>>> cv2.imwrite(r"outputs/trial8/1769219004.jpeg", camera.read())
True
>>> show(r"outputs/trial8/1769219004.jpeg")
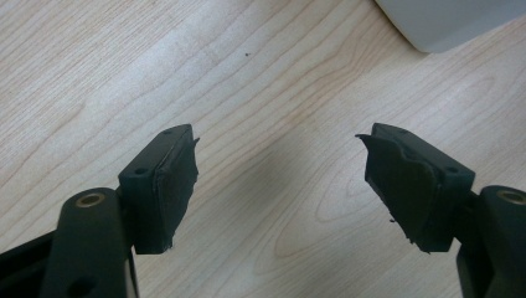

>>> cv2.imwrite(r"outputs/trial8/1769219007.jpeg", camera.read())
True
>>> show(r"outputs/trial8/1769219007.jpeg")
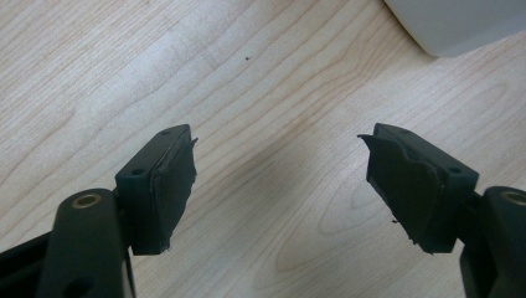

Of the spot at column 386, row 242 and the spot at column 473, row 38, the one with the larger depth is the spot at column 386, row 242.
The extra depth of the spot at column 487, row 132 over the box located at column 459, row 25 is 0.035 m.
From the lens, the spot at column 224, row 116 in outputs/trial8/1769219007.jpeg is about 0.138 m away.
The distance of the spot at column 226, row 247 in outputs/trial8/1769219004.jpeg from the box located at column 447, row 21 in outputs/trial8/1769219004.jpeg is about 0.153 m.
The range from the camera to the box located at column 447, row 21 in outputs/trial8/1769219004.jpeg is 0.118 m.
